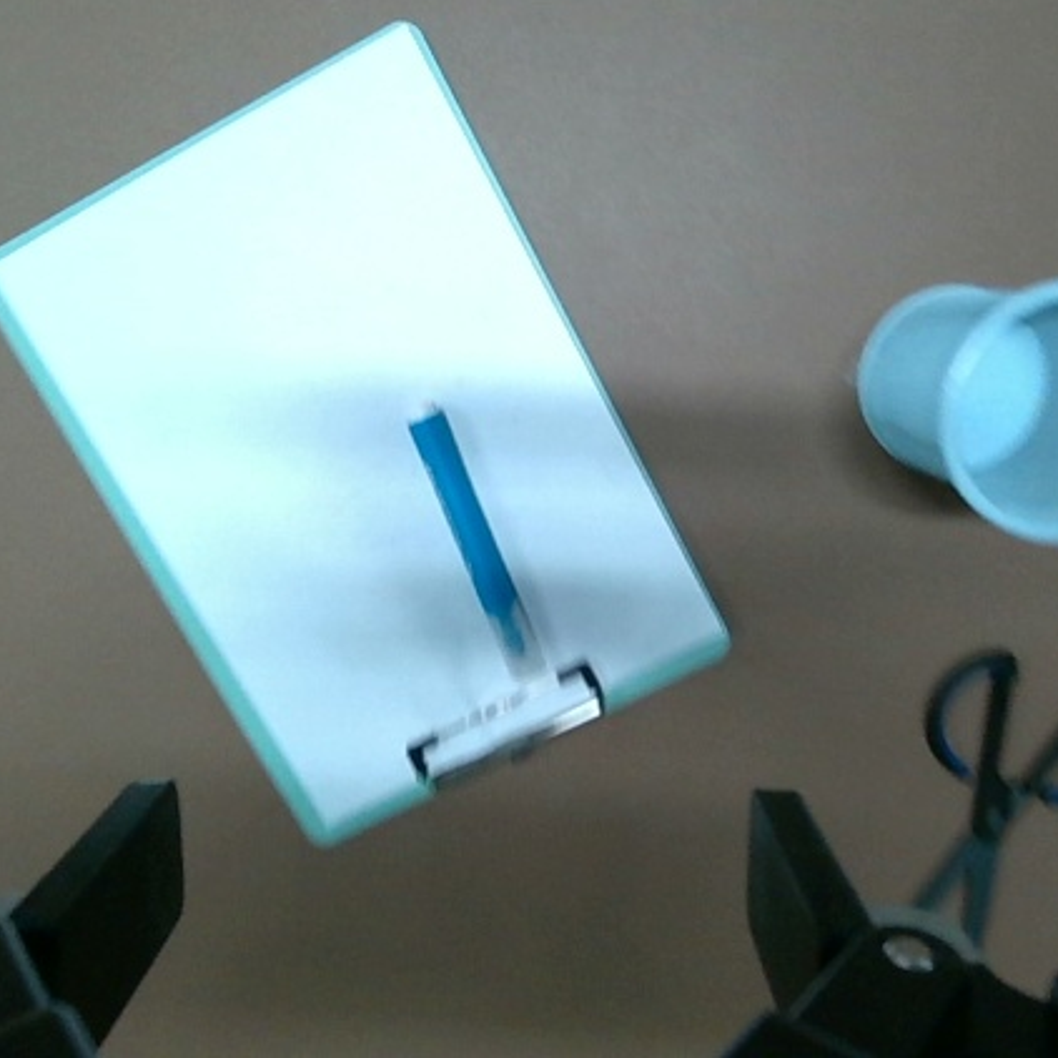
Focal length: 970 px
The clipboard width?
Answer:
22.2 cm.
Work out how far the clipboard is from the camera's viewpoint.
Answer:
42.4 cm.
